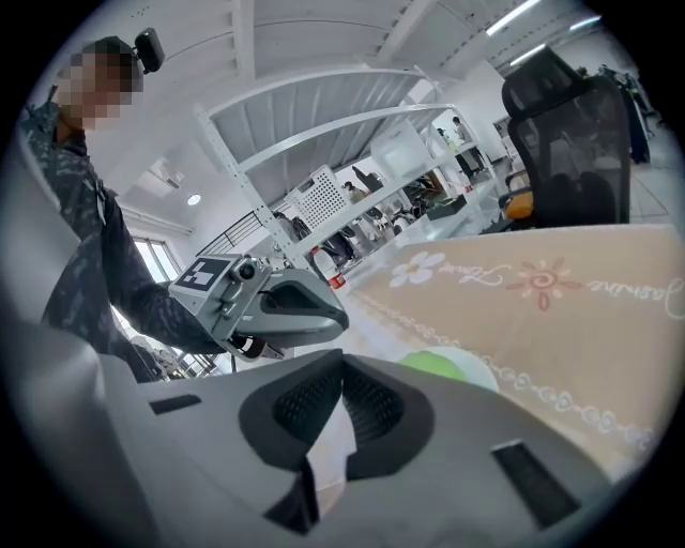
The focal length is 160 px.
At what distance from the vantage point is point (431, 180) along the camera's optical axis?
415.5cm

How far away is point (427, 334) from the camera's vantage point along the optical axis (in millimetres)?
238

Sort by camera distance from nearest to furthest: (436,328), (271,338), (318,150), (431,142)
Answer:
(271,338), (436,328), (318,150), (431,142)

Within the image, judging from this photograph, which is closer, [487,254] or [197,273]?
[197,273]

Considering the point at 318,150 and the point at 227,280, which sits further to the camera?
the point at 318,150

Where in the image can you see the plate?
[483,378]

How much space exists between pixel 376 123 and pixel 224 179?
6.539m

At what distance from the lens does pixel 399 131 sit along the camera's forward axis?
2.182ft

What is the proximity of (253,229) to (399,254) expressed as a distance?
6.467 m

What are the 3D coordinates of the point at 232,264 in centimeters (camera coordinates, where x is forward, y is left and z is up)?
(16.0, 12.4, 0.5)

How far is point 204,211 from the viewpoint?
4.735 metres

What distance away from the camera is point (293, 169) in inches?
33.94

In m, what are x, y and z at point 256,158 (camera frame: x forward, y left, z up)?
(0.550, 0.366, 0.461)

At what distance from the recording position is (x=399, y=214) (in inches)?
73.14

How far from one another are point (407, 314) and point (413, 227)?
4.050 ft

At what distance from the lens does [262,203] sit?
1.864 ft

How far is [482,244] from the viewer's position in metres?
0.321

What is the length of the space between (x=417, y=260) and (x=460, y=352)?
1.178ft

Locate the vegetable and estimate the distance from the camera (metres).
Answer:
(437, 364), 0.136 metres
